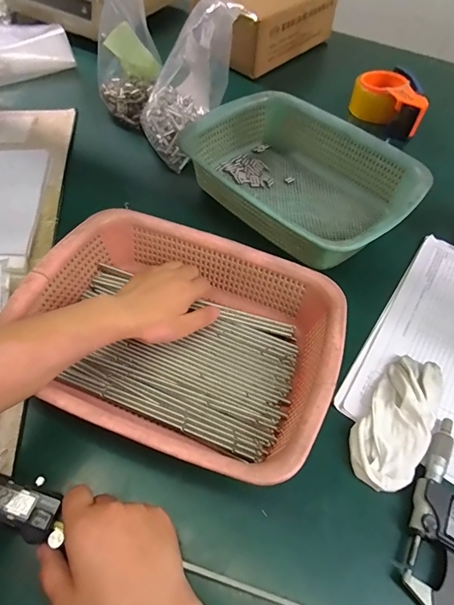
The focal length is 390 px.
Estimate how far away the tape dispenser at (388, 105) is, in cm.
70.0
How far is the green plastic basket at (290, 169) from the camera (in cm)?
54.9
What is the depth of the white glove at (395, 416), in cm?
38.5
